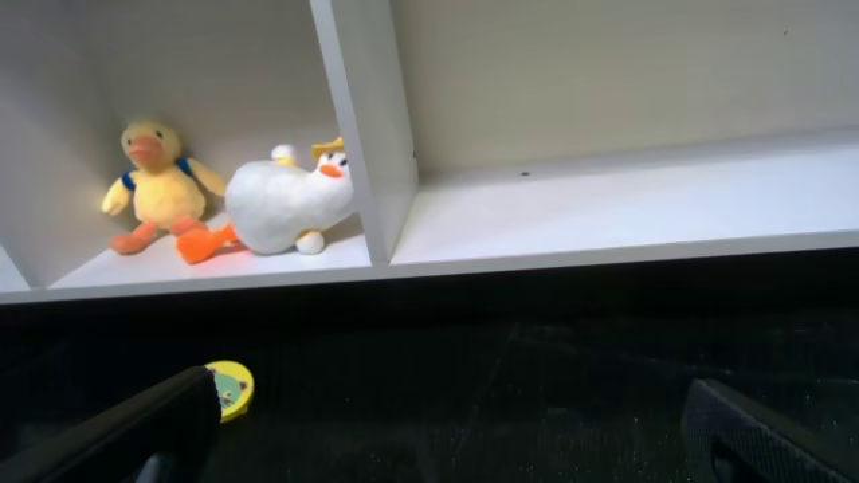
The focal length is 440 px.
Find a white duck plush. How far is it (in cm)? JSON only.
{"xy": [287, 201], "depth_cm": 34.3}
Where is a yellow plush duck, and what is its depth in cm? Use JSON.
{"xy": [168, 195], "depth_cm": 42.6}
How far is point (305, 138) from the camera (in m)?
0.460
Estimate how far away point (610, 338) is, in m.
0.345
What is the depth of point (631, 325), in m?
0.355
